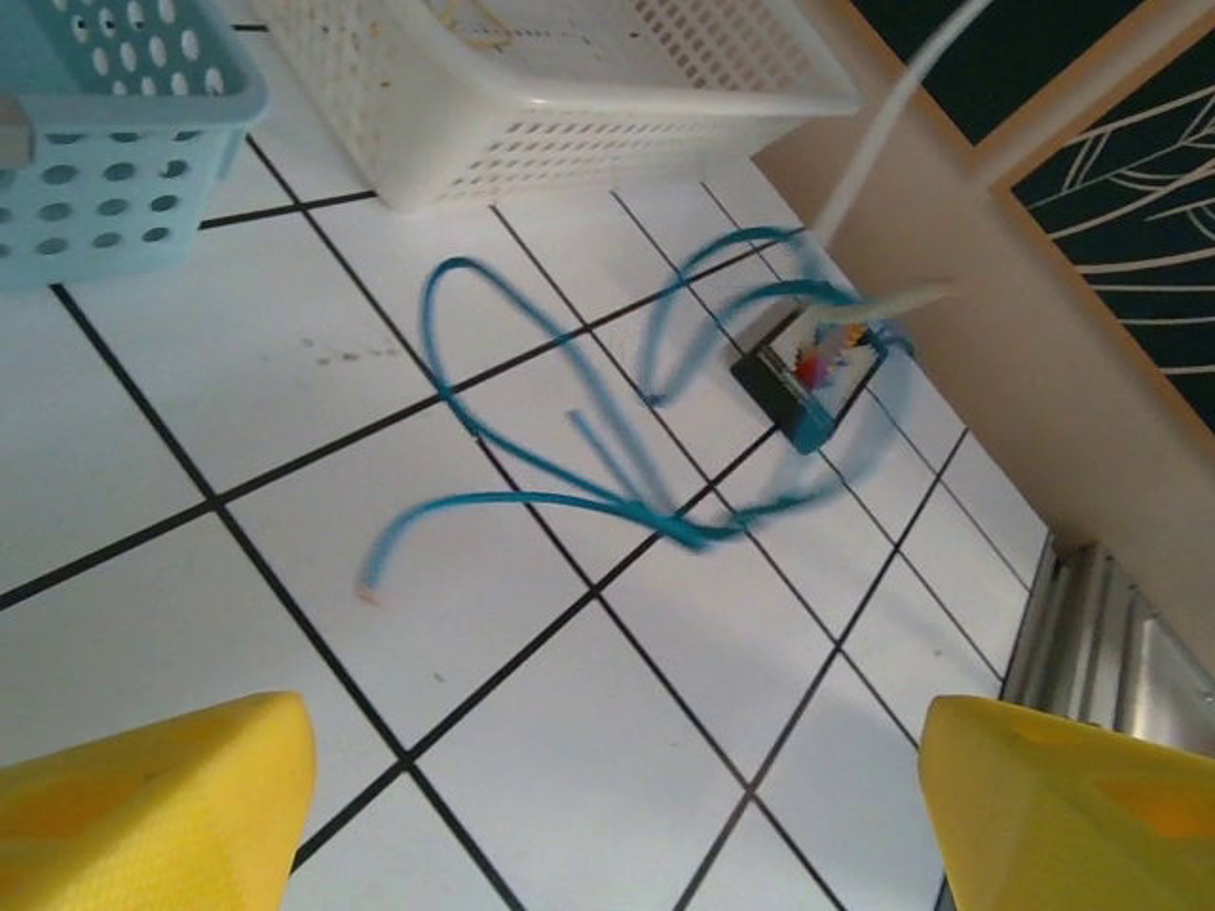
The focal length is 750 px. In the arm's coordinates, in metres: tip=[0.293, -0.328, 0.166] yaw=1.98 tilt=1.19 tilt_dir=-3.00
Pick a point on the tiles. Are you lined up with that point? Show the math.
Tiles: pixel (570, 743)
Going straight down, the gripper lands at: (284, 881)
Offset right in the picture: about 0.085 m
Offset up in the picture: about 0.050 m
Picture right, in the arm's axes = (cos(yaw), sin(yaw)) = (cos(1.98), sin(1.98)) = (-0.398, 0.917)
Picture up, in the arm's axes = (-sin(yaw), cos(yaw)) = (-0.917, -0.398)
Move = offset right * picture right + offset up * picture up = 0.085 * (-0.398, 0.917) + 0.050 * (-0.917, -0.398) = (-0.080, 0.058) m
Target = tip + move = (0.293, -0.328) + (-0.080, 0.058) = (0.213, -0.270) m
Distance to move = sqrt((-0.080)^2 + 0.058^2) = 0.099 m
Lined up (within 0.02 m)? 0.099 >= 0.02, so no
